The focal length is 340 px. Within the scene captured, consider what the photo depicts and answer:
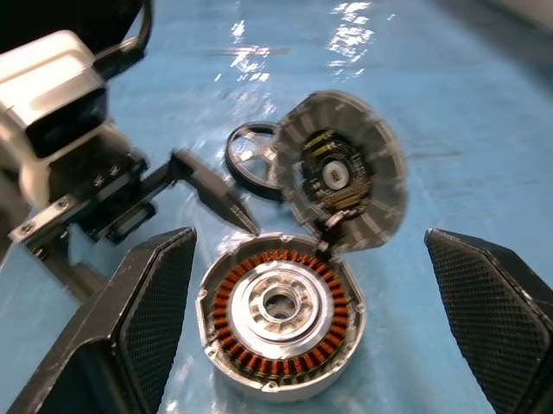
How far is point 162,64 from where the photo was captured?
454 mm

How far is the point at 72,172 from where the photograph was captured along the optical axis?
0.171 metres

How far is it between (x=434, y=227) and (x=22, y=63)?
27.2 cm

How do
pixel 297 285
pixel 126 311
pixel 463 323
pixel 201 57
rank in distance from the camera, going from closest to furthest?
pixel 126 311 < pixel 463 323 < pixel 297 285 < pixel 201 57

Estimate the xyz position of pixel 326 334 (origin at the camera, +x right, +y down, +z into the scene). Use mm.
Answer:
(28, 66, 180)

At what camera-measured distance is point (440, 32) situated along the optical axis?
0.522 m

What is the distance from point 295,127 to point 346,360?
128mm

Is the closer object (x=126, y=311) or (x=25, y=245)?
(x=126, y=311)

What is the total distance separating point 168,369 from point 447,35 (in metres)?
0.609

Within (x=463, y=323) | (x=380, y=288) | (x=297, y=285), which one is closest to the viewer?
(x=463, y=323)

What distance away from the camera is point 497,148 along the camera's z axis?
12.95 inches

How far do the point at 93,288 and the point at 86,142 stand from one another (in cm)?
7.5

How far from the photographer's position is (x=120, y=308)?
0.205 ft

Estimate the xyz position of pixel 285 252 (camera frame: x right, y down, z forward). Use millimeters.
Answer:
(8, 26, 216)

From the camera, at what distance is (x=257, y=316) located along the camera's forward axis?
19.0 cm

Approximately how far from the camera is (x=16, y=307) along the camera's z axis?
0.224 meters

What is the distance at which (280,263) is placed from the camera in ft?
0.694

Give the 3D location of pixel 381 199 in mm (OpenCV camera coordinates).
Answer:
(55, -6, 170)

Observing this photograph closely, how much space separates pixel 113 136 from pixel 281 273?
0.409ft

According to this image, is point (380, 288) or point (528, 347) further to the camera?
point (380, 288)

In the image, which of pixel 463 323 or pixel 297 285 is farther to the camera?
pixel 297 285

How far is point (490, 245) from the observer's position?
8.1cm

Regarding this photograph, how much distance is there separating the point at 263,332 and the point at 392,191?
0.100 m
